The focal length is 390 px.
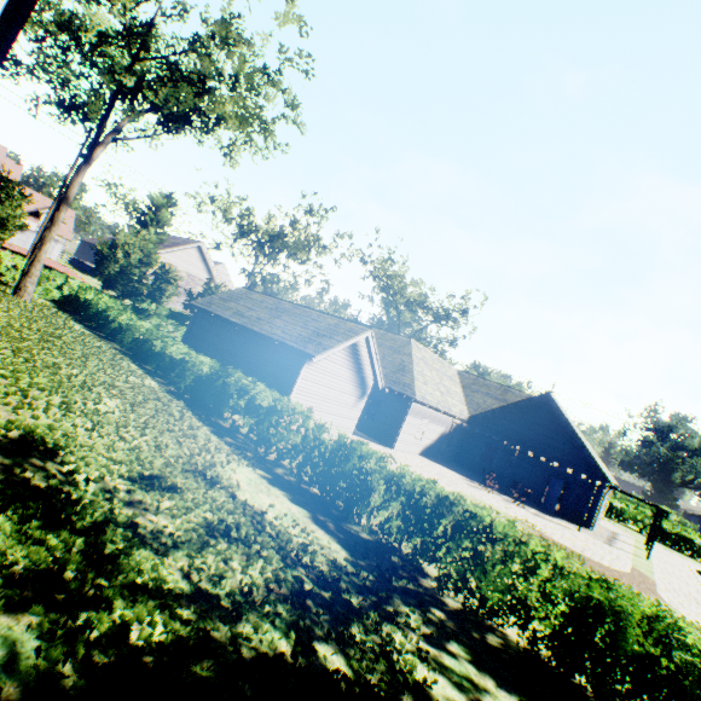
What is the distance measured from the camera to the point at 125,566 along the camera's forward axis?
396 cm

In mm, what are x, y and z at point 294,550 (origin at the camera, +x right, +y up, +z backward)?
(-927, -3315, -6526)

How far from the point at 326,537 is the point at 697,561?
143 feet

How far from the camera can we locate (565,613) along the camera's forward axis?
660cm

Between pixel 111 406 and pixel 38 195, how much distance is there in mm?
65614

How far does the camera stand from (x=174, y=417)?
10.9 metres

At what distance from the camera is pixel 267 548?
235 inches

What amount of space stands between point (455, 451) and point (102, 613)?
3079cm

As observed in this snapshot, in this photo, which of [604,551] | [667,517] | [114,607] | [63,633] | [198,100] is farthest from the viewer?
[667,517]

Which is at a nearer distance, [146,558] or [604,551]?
[146,558]

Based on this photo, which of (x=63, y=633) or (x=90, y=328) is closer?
(x=63, y=633)

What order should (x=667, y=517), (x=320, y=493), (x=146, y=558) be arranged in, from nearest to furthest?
(x=146, y=558) < (x=320, y=493) < (x=667, y=517)

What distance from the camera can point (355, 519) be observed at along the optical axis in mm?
10138

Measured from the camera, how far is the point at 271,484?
31.8 ft

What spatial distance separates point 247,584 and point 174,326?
1232 inches

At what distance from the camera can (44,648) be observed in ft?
9.16

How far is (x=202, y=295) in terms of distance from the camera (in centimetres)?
3567

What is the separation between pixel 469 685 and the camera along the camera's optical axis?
18.0 feet

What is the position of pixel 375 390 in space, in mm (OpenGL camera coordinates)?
(1691, -2704, -26085)

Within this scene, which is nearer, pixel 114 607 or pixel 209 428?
pixel 114 607

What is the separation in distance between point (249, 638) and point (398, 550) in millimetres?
5976

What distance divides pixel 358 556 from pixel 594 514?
24.5 metres

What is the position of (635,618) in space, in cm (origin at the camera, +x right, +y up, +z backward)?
(450, -422, -614)
